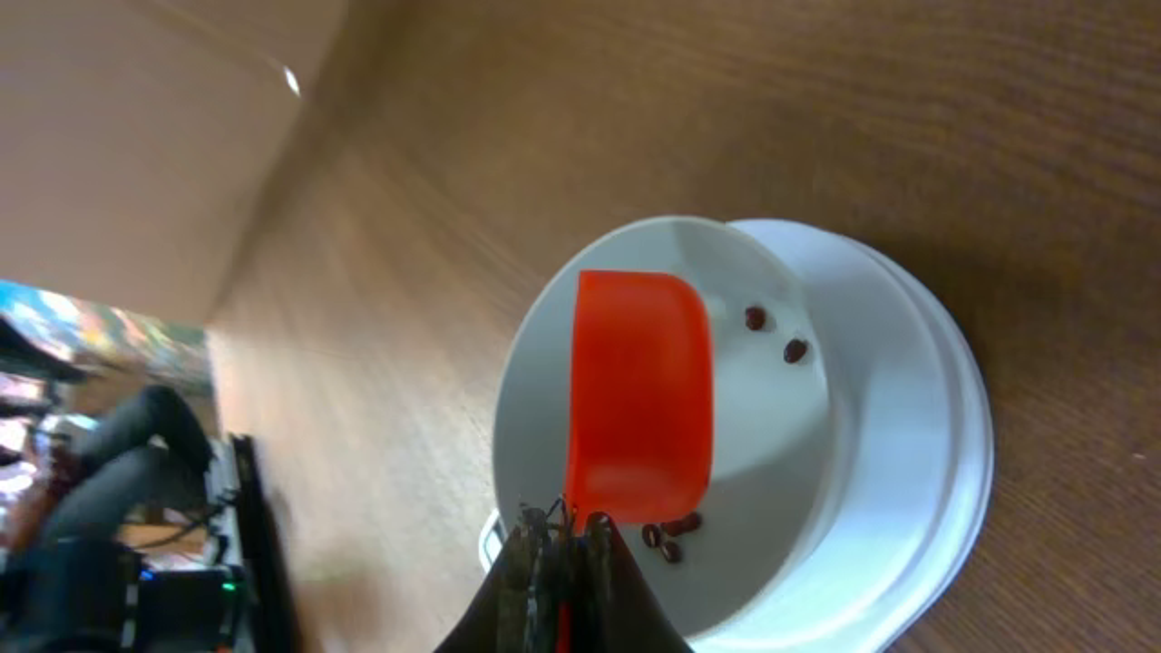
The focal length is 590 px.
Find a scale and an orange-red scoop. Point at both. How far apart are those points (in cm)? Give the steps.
Scale: pixel (824, 592), depth ≈ 16.6 cm
Orange-red scoop: pixel (643, 356), depth ≈ 10.9 cm
Offset across the image ≈ 9.1 cm
Depth offset = 16.6 − 10.9 = 5.7 cm
Distance = √(offset across the image² + depth offset²) = √(9.1² + 5.7²) = 10.7 cm
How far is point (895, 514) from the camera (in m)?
0.157
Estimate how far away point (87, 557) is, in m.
0.407
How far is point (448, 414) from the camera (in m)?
0.380
